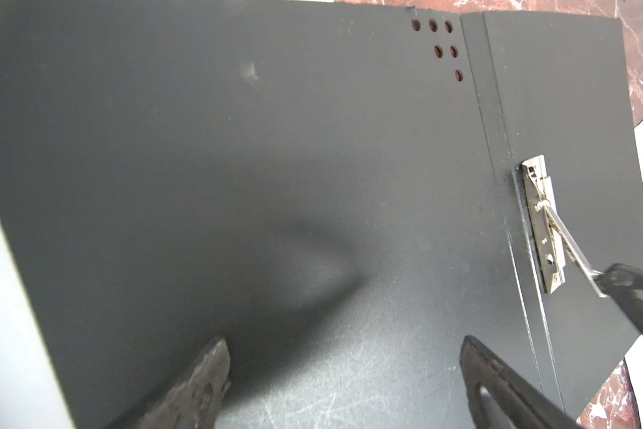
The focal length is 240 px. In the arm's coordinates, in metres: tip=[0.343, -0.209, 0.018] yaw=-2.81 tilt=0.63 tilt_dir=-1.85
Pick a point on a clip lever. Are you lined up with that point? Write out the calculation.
Clip lever: pixel (568, 245)
Going straight down, the gripper lands at: (325, 335)
Gap right in the image ≈ 0.184 m
Gap up in the image ≈ 0.032 m
Image right, in the arm's axes = (cos(yaw), sin(yaw)) = (cos(-2.81), sin(-2.81)) = (-0.946, -0.326)
Image up, in the arm's axes = (-sin(yaw), cos(yaw)) = (0.326, -0.946)
Move = gap right × image right + gap up × image up = 0.184 × (-0.946, -0.326) + 0.032 × (0.326, -0.946) = (-0.164, -0.090) m
New position = tip + move = (0.343, -0.209) + (-0.164, -0.090) = (0.179, -0.299) m
Length of the move = √((-0.164)² + (-0.090)²) = 0.187 m
Lined up (within 0.02 m)? 0.187 ≥ 0.02, so no
